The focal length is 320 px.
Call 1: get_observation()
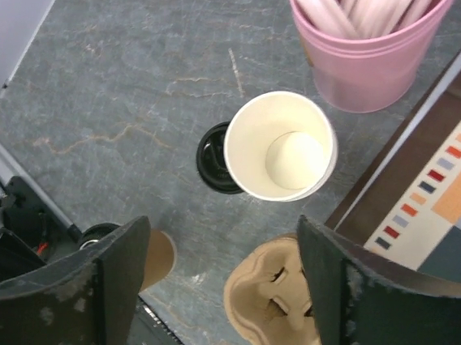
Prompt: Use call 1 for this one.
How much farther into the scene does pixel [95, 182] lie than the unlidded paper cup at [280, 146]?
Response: 126mm

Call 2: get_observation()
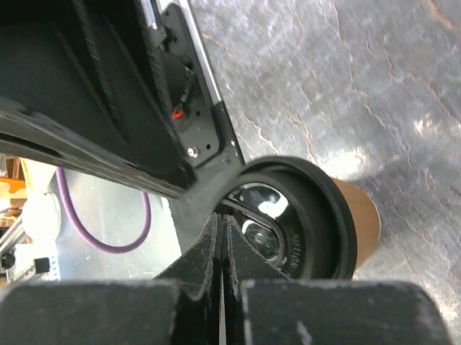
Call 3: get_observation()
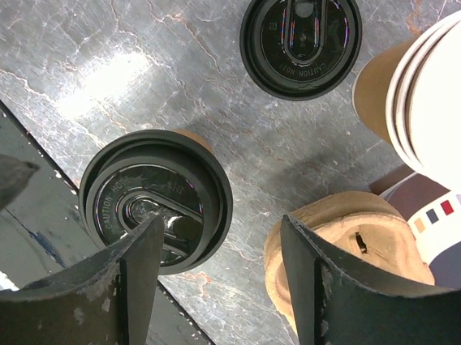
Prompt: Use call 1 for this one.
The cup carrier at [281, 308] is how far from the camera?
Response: 320mm

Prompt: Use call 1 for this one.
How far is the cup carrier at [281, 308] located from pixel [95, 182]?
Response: 316mm

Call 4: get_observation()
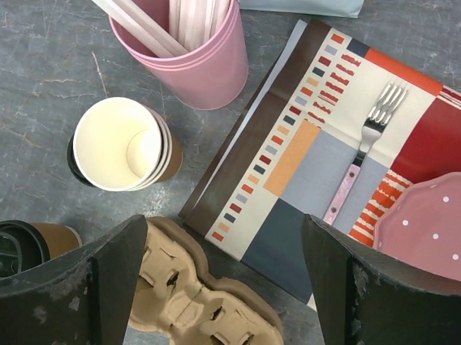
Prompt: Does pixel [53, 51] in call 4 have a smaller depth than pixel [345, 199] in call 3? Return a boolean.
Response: false

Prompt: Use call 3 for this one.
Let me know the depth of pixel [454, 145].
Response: 146mm

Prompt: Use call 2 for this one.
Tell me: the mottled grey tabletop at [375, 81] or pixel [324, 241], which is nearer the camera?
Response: pixel [324, 241]

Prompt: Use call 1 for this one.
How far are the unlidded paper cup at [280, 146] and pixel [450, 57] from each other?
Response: 191mm

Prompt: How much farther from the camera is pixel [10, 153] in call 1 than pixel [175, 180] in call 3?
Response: 377mm

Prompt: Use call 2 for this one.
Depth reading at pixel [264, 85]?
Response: 294mm

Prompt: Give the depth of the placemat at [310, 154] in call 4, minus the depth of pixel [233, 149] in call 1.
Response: 110mm

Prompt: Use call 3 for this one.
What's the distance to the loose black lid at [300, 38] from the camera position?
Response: 225mm

